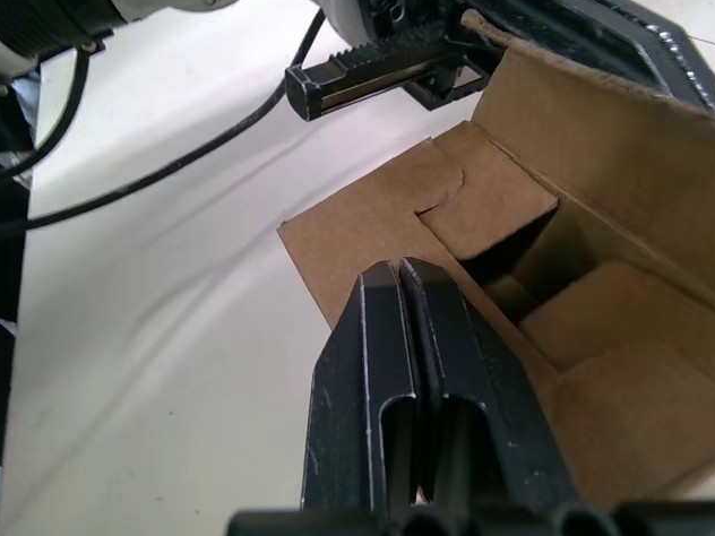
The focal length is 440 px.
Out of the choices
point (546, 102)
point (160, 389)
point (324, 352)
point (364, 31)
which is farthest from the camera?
point (160, 389)

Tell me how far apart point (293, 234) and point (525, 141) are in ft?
0.22

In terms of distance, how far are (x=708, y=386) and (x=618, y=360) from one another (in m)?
0.01

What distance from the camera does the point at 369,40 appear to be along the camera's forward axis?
141mm

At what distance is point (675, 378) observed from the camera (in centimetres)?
7.7

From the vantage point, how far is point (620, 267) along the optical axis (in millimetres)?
92

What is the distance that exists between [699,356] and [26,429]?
0.818 ft

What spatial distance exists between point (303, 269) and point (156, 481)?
11.2cm

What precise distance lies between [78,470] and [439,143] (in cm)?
18.9

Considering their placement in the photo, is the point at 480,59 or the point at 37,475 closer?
the point at 480,59

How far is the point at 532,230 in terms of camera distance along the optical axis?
12.0cm

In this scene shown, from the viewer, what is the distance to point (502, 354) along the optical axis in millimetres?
66

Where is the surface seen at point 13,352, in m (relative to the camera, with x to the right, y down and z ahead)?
(-0.190, 0.046, 0.241)

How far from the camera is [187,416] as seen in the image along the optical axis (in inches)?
7.11

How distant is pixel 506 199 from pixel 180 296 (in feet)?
0.56

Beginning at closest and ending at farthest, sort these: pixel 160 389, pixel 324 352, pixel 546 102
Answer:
1. pixel 324 352
2. pixel 546 102
3. pixel 160 389

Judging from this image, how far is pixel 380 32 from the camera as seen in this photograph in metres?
0.14

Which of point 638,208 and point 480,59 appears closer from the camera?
point 638,208

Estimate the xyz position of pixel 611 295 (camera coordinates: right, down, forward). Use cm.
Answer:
(5.1, 0.6, 9.0)

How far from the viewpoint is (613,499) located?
0.07m

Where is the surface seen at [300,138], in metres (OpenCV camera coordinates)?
(-0.036, -0.081, 0.277)

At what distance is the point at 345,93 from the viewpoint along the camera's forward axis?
0.12m

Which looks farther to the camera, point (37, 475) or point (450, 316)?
point (37, 475)
